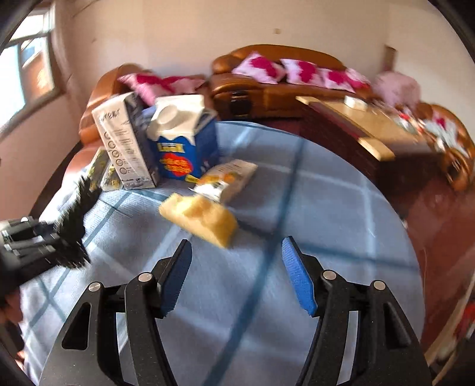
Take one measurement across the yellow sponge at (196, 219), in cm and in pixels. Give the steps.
Real size: about 3.9 cm
Edges: (190, 232), (207, 198)
Apparent size = sqrt((207 - 190)^2 + (232 - 198)^2) = 38 px
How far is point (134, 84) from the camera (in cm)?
107.4
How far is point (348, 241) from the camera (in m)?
0.160
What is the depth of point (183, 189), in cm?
23.5
